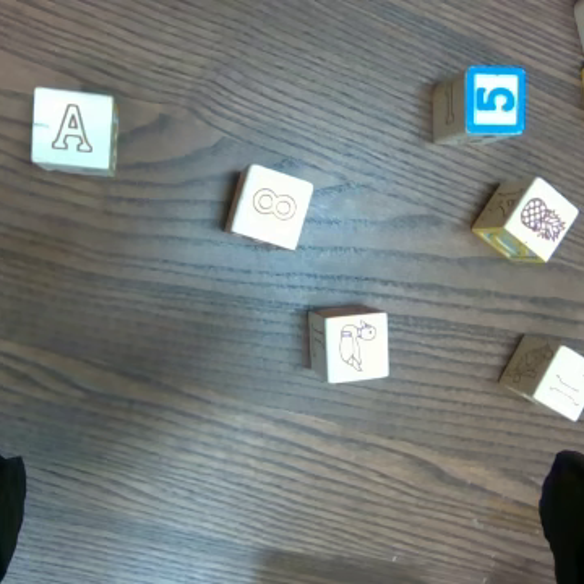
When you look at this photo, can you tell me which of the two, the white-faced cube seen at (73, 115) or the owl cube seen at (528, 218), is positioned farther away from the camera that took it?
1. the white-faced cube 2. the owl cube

2.

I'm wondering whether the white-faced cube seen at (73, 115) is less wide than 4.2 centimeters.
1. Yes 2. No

1.

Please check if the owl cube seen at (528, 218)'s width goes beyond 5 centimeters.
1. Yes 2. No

2.

